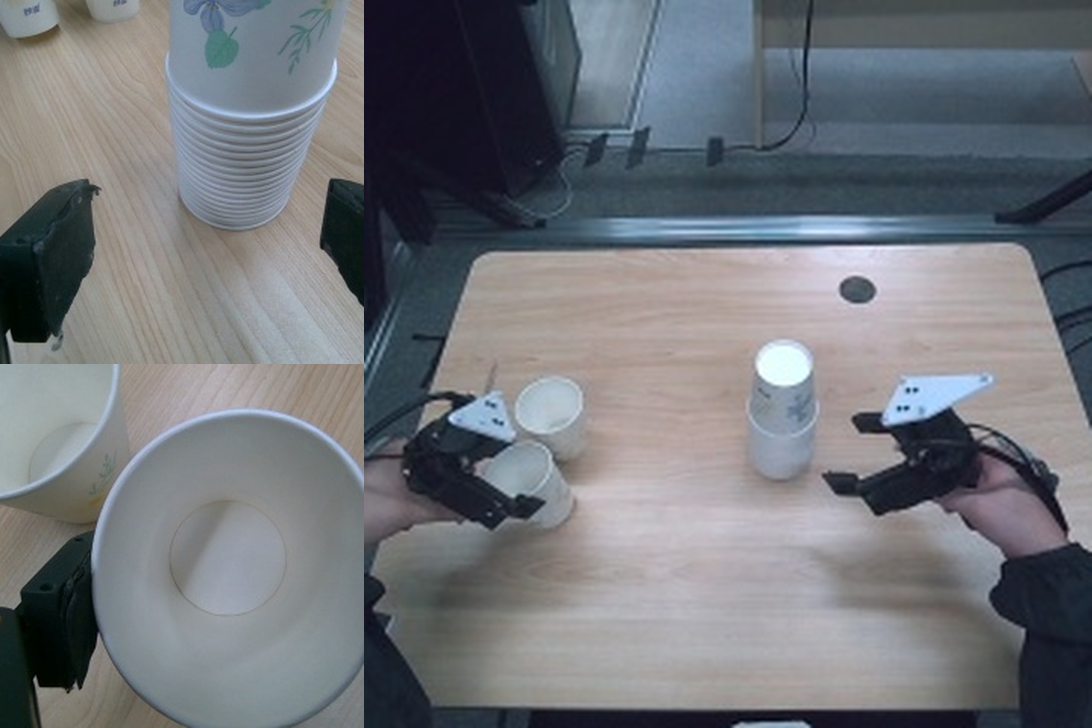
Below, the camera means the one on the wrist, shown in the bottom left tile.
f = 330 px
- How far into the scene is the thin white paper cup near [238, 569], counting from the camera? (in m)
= 0.142
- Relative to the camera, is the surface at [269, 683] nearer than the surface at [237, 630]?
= yes
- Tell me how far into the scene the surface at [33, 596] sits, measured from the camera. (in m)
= 0.067
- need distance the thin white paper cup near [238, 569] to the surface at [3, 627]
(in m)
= 0.098
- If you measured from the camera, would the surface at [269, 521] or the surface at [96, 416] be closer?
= surface at [269, 521]
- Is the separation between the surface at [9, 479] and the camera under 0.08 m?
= no
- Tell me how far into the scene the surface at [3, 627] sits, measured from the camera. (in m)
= 0.065
